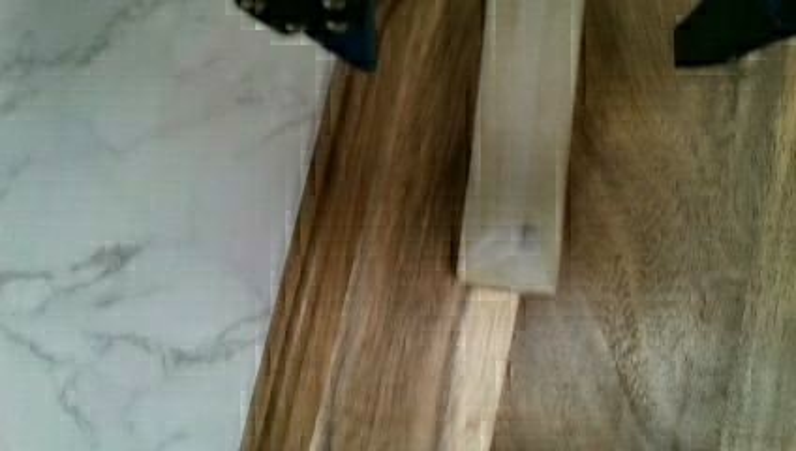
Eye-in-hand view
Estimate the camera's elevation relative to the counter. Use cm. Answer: 23.2 centimetres.
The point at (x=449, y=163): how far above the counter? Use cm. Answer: 1.5 centimetres.
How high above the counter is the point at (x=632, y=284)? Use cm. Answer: 1.5 centimetres.
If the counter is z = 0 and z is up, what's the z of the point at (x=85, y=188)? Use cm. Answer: 0.0 centimetres.
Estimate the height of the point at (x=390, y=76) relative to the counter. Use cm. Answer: 1.6 centimetres.
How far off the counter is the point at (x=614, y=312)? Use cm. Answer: 1.5 centimetres.
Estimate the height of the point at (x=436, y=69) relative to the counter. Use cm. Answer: 1.6 centimetres.
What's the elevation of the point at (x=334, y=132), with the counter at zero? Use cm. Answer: 1.6 centimetres.
